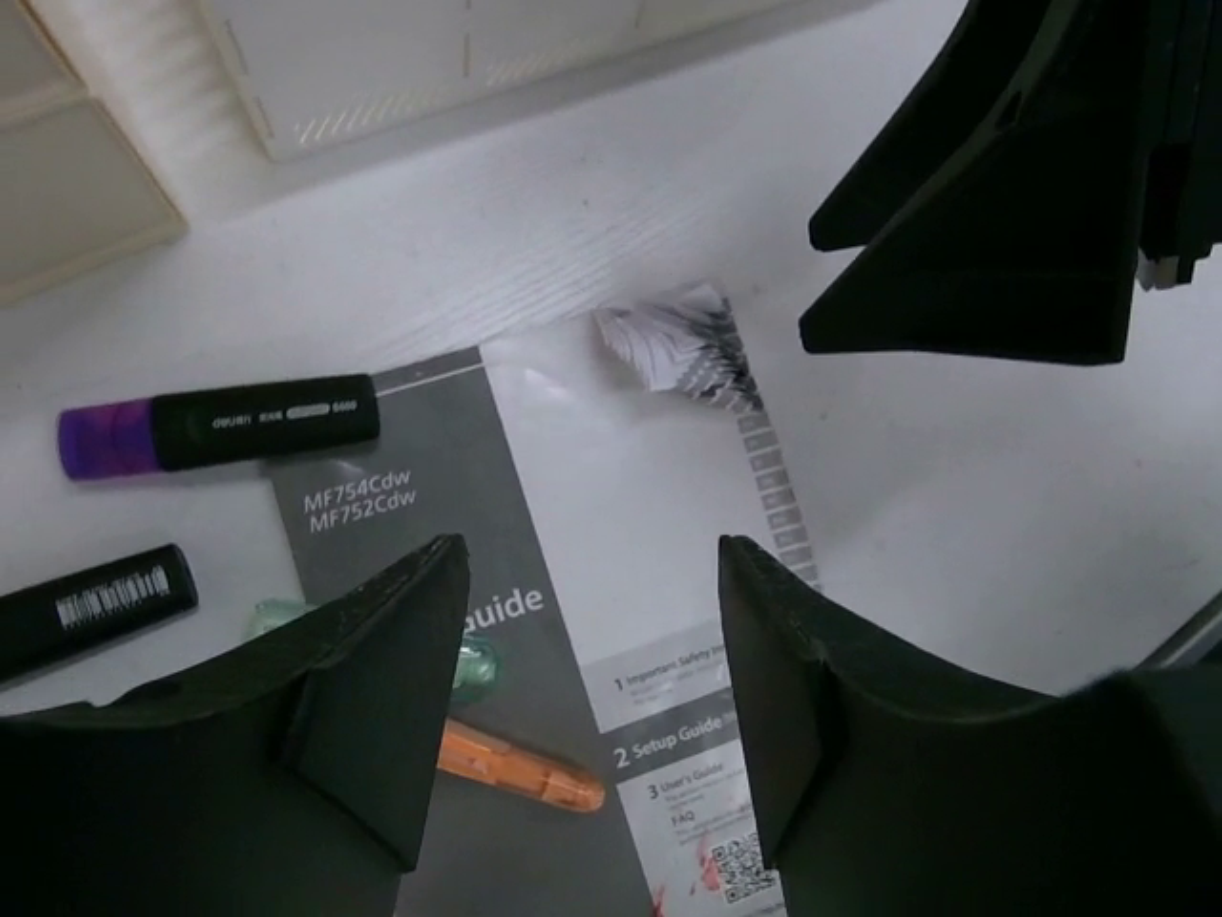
The camera sees the booklet near (573, 497) at a depth of 29.4 centimetres.
The purple highlighter near (210, 425) measures 2.6 centimetres across.
Seen from the camera, the purple highlighter near (210, 425) lies at a depth of 25.3 centimetres.
A ruler laid along the purple highlighter near (210, 425) would read about 10.6 centimetres.
The 3D distance between the orange marker near (518, 767) and the booklet near (573, 497) comes to 10.1 centimetres.
